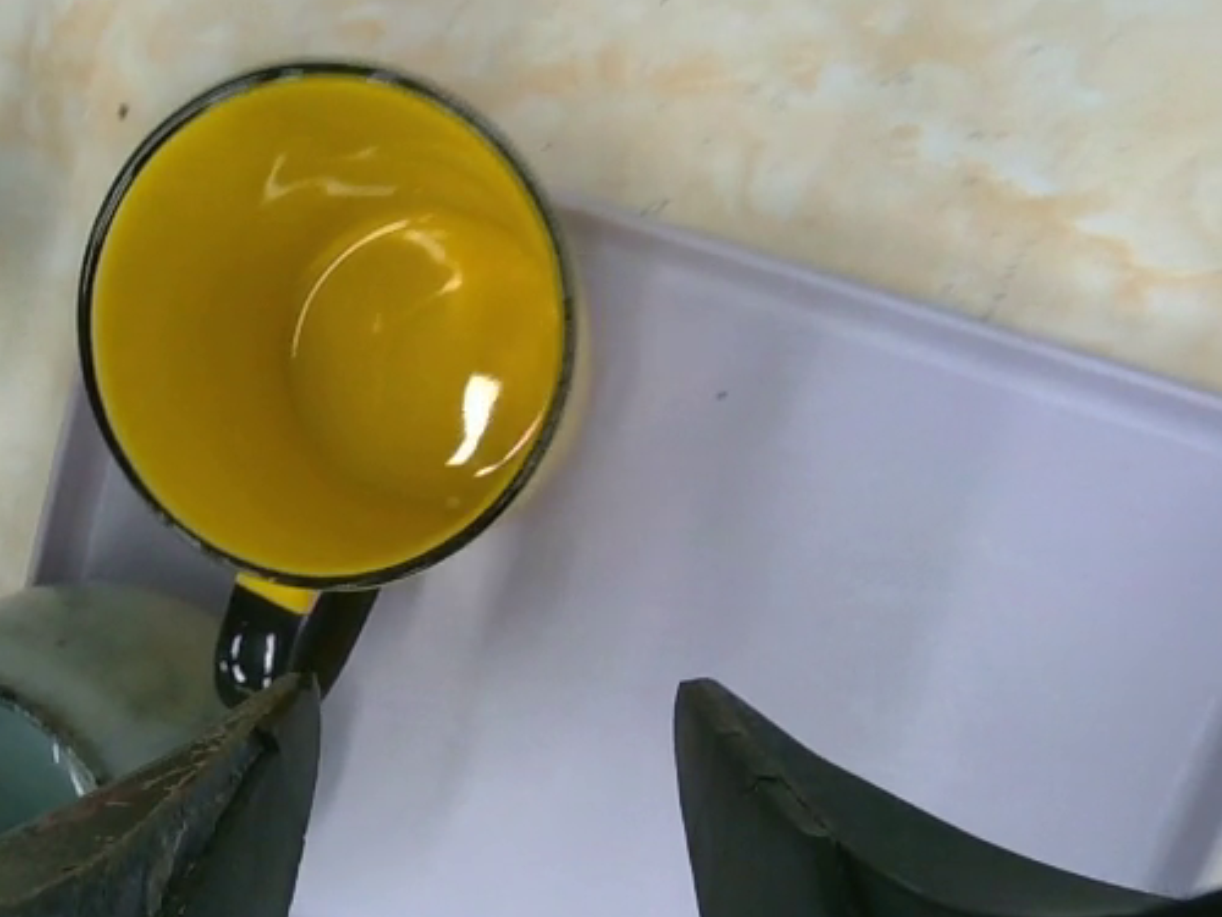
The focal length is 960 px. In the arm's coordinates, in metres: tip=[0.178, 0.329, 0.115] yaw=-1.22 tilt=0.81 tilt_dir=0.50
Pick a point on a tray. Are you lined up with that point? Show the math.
Tray: at (988, 561)
Where the gripper would land if it went straight down: (564, 624)
Gap right in the image ≈ 0.104 m
Gap up in the image ≈ 0.017 m
Image right, in the arm's axes = (cos(yaw), sin(yaw)) = (cos(-1.22), sin(-1.22)) = (0.344, -0.939)
Image up, in the arm's axes = (-sin(yaw), cos(yaw)) = (0.939, 0.344)
Move = gap right × image right + gap up × image up = 0.104 × (0.344, -0.939) + 0.017 × (0.939, 0.344) = (0.052, -0.092) m
New position = tip + move = (0.178, 0.329) + (0.052, -0.092) = (0.230, 0.237) m
Distance to move = √(0.052² + (-0.092)²) = 0.106 m
Lined up (within 0.02 m)? 0.106 ≥ 0.02, so no
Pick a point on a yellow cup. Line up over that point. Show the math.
Yellow cup: at (331, 304)
Where the gripper would land if it went straight down: (564, 624)
Gap right in the image ≈ -0.059 m
Gap up in the image ≈ 0.081 m
Image right, in the arm's axes = (cos(yaw), sin(yaw)) = (cos(-1.22), sin(-1.22)) = (0.344, -0.939)
Image up, in the arm's axes = (-sin(yaw), cos(yaw)) = (0.939, 0.344)
Move = gap right × image right + gap up × image up = -0.059 × (0.344, -0.939) + 0.081 × (0.939, 0.344) = (0.056, 0.083) m
New position = tip + move = (0.178, 0.329) + (0.056, 0.083) = (0.234, 0.412) m
Distance to move = √(0.056² + 0.083²) = 0.100 m
Lined up to begin with (within 0.02 m)? 0.100 ≥ 0.02, so no
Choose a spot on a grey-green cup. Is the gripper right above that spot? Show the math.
Grey-green cup: at (42, 695)
Where the gripper would land if it went straight down: (564, 624)
Gap right in the image ≈ -0.090 m
Gap up in the image ≈ -0.005 m
Image right, in the arm's axes = (cos(yaw), sin(yaw)) = (cos(-1.22), sin(-1.22)) = (0.344, -0.939)
Image up, in the arm's axes = (-sin(yaw), cos(yaw)) = (0.939, 0.344)
Move = gap right × image right + gap up × image up = -0.090 × (0.344, -0.939) + (-0.005) × (0.939, 0.344) = (-0.036, 0.083) m
New position = tip + move = (0.178, 0.329) + (-0.036, 0.083) = (0.142, 0.412) m
Distance to move = √((-0.036)² + 0.083²) = 0.090 m
Lined up (within 0.02 m)? 0.090 ≥ 0.02, so no
